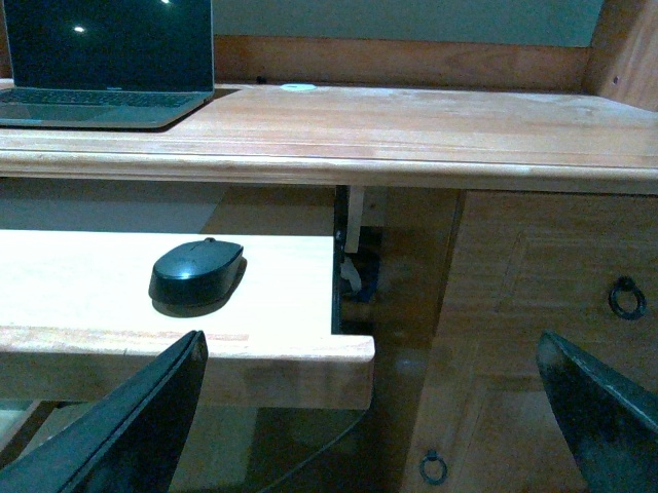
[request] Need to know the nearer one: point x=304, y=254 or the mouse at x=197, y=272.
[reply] the mouse at x=197, y=272
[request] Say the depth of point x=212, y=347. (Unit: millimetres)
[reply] about 228mm
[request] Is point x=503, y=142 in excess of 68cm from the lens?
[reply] nope
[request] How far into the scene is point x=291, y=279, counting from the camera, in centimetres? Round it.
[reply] about 34cm
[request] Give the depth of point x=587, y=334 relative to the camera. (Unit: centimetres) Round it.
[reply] about 48cm
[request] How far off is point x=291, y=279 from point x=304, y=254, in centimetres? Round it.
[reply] about 4cm
